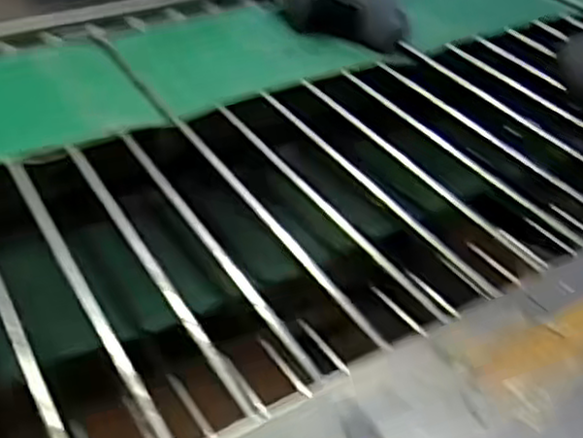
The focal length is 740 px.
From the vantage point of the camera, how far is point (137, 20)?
1193mm

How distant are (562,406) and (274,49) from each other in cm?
73.2

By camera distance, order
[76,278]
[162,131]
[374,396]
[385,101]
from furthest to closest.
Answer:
[385,101] → [162,131] → [76,278] → [374,396]

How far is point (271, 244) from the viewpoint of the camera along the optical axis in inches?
32.42

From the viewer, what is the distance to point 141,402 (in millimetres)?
630

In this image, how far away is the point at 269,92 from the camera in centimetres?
105.1

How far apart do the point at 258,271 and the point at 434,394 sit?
285mm

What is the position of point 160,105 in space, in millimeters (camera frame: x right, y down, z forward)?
(-179, -156, 1022)

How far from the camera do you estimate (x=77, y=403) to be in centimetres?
95.1

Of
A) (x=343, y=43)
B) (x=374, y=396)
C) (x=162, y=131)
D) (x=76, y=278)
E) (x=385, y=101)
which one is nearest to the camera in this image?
(x=374, y=396)

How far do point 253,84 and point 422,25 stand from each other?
14.95 inches

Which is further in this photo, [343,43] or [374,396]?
[343,43]

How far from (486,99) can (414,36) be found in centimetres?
21.4

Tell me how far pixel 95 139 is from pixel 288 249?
0.331m

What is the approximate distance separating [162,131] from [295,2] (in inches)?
14.36

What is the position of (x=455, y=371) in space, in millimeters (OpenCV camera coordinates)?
(137, 127, 619)

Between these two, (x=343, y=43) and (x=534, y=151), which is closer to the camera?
(x=534, y=151)

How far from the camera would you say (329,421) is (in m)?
0.555

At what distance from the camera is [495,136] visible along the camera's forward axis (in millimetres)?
996

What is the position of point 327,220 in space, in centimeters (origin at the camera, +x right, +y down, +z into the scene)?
(4.1, 0.2, 83.4)

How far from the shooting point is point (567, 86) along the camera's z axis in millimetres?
1111

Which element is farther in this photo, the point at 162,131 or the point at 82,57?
the point at 82,57

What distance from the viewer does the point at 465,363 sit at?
24.33 inches
